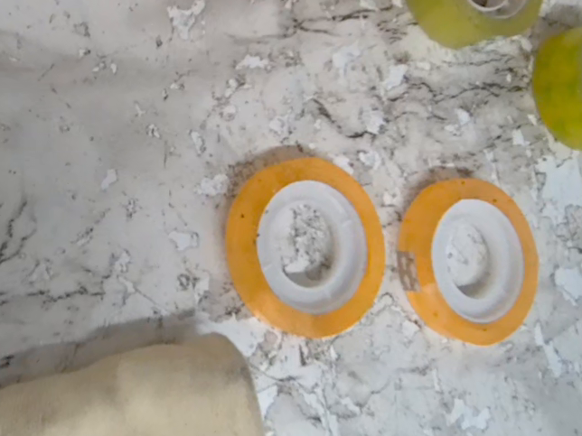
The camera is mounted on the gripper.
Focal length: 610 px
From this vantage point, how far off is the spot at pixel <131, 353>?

177mm

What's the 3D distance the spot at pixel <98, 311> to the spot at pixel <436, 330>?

122mm

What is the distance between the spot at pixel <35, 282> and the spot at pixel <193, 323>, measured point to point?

52mm

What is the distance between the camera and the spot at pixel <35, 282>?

171mm

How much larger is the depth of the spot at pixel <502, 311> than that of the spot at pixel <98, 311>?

74mm

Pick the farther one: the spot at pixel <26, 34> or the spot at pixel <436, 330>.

The spot at pixel <436, 330>

